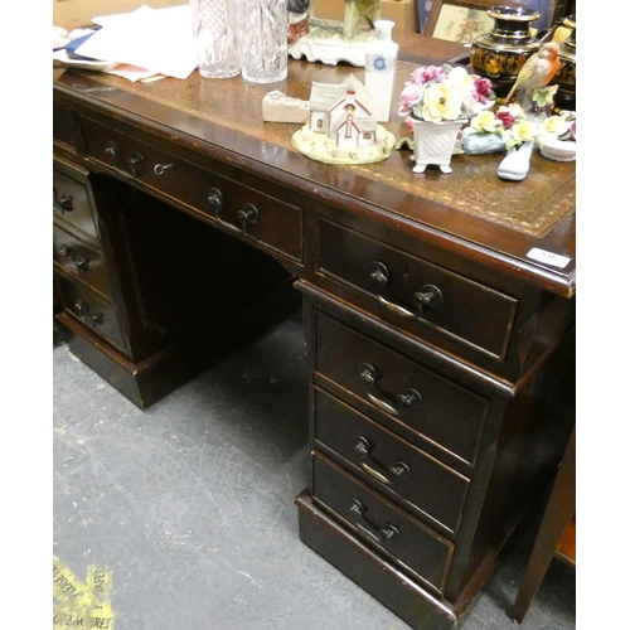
The bird figurine at x=537, y=69 to the miniature house model at x=343, y=114, how far?
A. 0.31 metres
B. 0.11 metres
C. 0.18 metres
D. 0.06 metres
A
How far away from the viewer does the white pedestal vase at x=435, y=144 sit?
A. 2.42 metres
B. 1.31 metres
B
What's the z-distance of the bird figurine from the camera?
A. 1.38 metres
B. 0.64 metres
A
Is the surface at x=100, y=237 further back in the scene than the miniature house model?
A. No
B. Yes
B
